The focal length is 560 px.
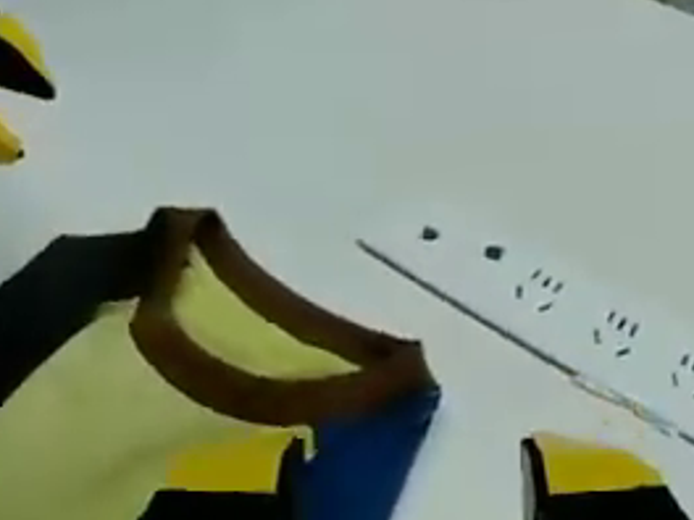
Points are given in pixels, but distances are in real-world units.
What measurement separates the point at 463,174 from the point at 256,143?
0.420ft

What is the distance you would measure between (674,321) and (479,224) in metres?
0.113

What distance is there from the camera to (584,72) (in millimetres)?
419

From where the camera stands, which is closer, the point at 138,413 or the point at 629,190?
the point at 138,413

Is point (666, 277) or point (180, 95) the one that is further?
point (180, 95)

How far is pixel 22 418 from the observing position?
18.1 cm

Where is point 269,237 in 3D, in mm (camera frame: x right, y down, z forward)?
(-39, -11, 278)

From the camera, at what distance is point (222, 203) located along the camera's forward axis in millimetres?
296

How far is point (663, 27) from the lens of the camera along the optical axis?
523 mm

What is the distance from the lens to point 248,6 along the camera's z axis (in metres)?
0.505

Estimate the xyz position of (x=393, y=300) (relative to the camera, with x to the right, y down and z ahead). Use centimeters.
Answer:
(2.0, 1.8, 24.9)

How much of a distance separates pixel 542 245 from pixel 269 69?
0.825 ft

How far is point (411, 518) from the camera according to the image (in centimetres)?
17.9

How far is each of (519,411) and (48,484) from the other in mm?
180

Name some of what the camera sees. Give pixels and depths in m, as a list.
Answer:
- ribbed brown collar (253, 342): 0.224 m
- garment (30, 463): 0.171 m
- power strip (661, 368): 0.216 m

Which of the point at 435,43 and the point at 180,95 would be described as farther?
the point at 435,43

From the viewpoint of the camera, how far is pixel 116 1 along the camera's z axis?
0.533 meters

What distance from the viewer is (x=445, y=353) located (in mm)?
230
